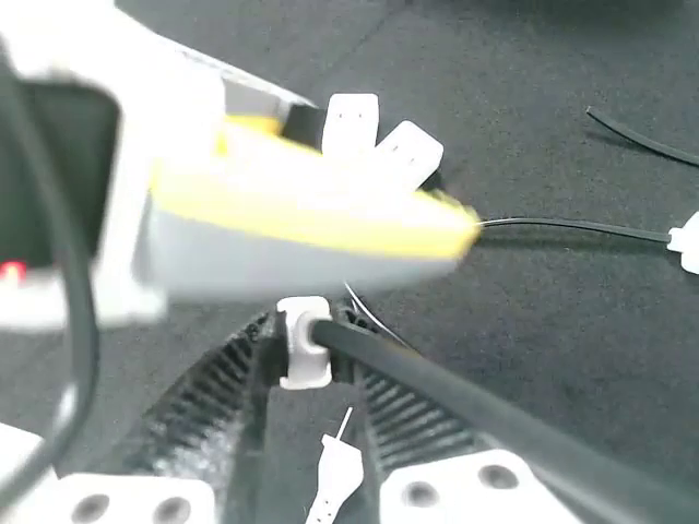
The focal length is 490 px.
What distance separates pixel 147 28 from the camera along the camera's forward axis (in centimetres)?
38.8

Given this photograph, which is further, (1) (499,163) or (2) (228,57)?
(2) (228,57)

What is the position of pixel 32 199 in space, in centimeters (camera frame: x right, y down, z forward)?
(-4.6, -0.8, 7.4)

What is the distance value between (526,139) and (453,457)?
254 millimetres

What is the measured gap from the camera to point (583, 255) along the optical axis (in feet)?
0.826

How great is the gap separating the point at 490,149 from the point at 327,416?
179 millimetres

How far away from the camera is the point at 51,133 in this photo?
7.3 cm

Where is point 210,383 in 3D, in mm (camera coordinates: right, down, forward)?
(-26, 26, 99)

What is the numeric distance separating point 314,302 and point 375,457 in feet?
0.177

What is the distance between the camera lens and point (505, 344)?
0.232 m

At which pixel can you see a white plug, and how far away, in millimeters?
(304, 354), 123 millimeters

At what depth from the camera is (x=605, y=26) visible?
0.339 m

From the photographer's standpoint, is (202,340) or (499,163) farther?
(499,163)

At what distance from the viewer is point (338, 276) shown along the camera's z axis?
83 mm

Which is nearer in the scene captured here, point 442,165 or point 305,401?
point 305,401

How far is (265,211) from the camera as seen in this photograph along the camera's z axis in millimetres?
76

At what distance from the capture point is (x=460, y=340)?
23.5 cm

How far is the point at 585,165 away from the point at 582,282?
7.6 centimetres
